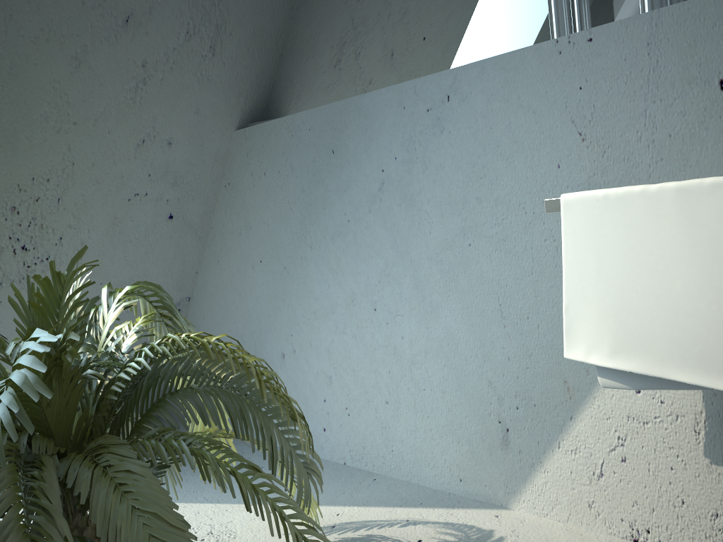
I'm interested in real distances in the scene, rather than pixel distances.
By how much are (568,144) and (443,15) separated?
58 cm

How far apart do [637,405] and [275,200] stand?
1.34 m

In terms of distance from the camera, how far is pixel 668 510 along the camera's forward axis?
1.47 m

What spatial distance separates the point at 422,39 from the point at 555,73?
510 millimetres

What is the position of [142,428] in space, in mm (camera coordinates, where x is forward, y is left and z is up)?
(1248, 437, -313)

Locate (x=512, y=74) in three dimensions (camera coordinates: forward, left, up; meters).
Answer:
(1.54, -0.37, 0.48)

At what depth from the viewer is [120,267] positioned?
91.4 inches

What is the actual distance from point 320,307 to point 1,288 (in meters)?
1.04

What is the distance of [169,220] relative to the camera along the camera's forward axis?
2.35 metres

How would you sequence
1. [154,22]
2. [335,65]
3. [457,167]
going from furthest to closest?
[335,65], [154,22], [457,167]

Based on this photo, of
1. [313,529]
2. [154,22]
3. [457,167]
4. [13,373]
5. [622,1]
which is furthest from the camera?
[154,22]

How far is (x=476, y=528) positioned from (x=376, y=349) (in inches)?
23.9

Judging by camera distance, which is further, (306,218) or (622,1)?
(306,218)

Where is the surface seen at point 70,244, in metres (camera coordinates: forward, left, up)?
(2.11, 0.98, 0.09)

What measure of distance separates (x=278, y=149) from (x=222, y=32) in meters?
0.41

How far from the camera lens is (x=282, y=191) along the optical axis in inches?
86.3

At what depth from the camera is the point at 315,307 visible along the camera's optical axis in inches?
85.6

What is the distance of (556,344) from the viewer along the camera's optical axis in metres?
1.59

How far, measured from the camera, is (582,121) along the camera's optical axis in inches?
56.9

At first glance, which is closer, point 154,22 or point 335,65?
point 154,22

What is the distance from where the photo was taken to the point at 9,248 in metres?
1.96

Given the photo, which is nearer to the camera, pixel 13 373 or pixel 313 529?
pixel 13 373

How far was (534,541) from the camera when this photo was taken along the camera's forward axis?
1.59 metres
